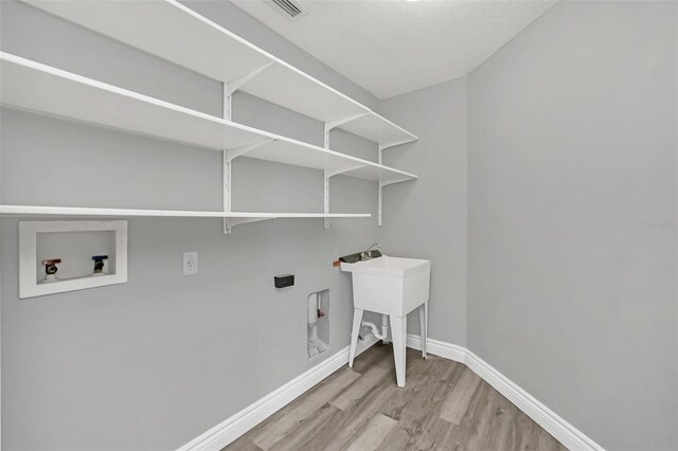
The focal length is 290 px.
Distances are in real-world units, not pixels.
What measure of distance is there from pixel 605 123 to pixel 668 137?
27 cm

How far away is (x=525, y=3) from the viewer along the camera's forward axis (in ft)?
5.13

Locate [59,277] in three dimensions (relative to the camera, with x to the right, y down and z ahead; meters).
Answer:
(-0.98, 0.18, 1.01)

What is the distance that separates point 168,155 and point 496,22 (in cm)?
195

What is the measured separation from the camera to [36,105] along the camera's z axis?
2.99ft

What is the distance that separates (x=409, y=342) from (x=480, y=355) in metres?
0.63

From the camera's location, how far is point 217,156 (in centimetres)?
146

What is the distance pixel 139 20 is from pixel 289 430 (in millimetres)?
2002

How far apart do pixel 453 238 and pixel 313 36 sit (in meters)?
1.80

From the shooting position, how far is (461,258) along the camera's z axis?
2369mm

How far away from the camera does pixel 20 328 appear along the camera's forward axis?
0.94m

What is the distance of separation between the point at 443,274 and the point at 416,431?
3.95ft

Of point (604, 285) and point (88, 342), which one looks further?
point (604, 285)

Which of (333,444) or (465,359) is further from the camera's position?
(465,359)

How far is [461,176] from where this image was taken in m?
2.35

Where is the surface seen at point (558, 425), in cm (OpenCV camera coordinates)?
(117, 106, 154)

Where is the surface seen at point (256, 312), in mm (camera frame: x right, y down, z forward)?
(-473, 503, 1668)

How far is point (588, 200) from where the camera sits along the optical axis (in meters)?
1.42

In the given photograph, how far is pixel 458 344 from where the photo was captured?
2.39 m

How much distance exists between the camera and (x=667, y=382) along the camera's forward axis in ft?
3.70

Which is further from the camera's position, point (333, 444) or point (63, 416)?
point (333, 444)

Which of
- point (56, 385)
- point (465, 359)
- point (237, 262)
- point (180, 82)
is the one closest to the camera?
point (56, 385)

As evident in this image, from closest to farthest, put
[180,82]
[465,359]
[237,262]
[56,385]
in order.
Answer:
[56,385] → [180,82] → [237,262] → [465,359]
